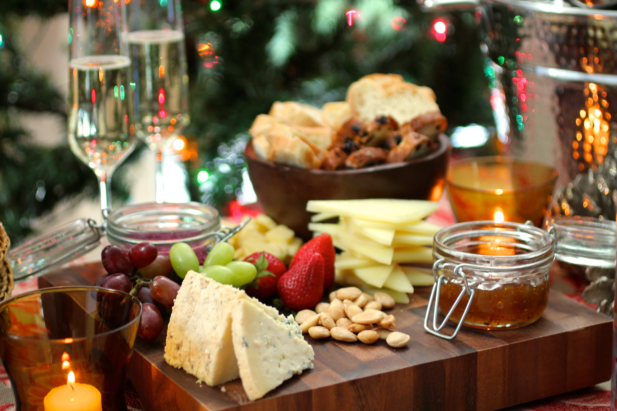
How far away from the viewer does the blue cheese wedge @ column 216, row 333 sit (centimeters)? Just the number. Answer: 78.8
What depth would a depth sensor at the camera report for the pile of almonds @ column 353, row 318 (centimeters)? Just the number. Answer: 88.5
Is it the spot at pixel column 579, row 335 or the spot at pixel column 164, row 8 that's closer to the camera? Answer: spot at pixel column 579, row 335
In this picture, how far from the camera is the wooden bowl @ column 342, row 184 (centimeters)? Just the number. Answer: 104.8
